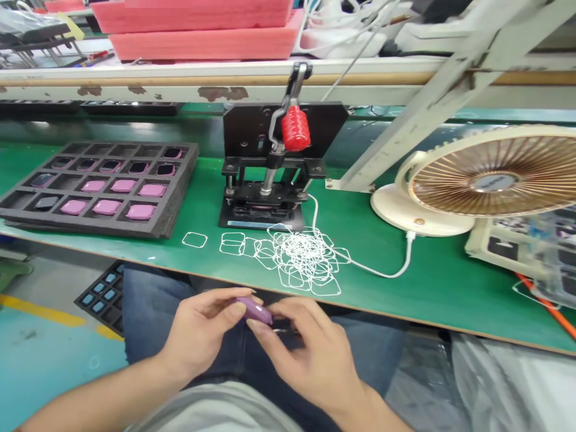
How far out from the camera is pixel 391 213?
457 mm

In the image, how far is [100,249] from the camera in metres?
0.27

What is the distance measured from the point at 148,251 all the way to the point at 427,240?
0.50 meters

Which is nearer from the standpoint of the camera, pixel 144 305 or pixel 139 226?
pixel 139 226

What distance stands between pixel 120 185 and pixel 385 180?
55.9cm

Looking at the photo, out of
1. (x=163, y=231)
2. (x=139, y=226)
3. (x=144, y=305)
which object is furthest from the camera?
(x=144, y=305)

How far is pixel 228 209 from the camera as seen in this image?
37.3 cm

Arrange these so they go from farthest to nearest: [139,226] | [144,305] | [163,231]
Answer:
[144,305] > [163,231] > [139,226]

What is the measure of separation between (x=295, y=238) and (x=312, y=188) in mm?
179

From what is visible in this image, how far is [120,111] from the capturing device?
573 millimetres

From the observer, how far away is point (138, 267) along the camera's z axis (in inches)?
15.92

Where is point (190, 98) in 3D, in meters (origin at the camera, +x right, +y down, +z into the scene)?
(-0.157, -0.265, 0.281)

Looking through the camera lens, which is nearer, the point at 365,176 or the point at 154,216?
the point at 154,216

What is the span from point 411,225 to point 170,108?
845 mm

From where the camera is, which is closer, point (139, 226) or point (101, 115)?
point (139, 226)

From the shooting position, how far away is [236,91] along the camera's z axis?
28.4 centimetres

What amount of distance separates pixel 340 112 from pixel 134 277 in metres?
0.59

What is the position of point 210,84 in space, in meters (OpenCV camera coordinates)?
(-0.115, -0.274, 0.270)

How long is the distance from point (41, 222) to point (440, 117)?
0.64 metres

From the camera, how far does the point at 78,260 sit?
80.7 cm

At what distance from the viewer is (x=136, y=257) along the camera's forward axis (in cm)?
28.5

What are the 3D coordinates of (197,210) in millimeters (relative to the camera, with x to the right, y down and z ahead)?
(-193, -16, 383)

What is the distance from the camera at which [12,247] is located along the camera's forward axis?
0.66 metres
